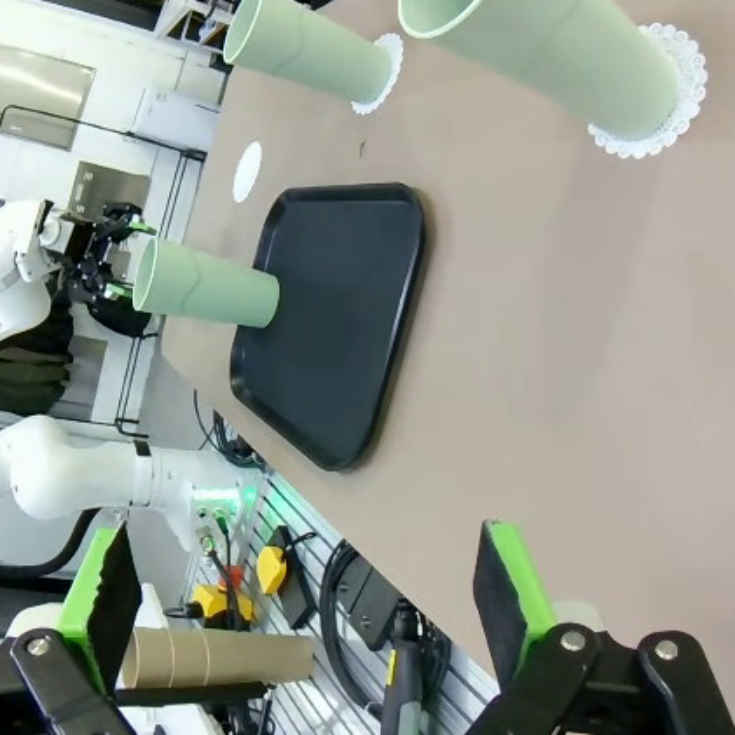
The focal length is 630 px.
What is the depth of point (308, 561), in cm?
86.5
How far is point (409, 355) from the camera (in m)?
0.509
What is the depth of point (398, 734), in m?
0.565
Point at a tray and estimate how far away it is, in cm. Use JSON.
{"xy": [343, 250], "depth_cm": 63.0}
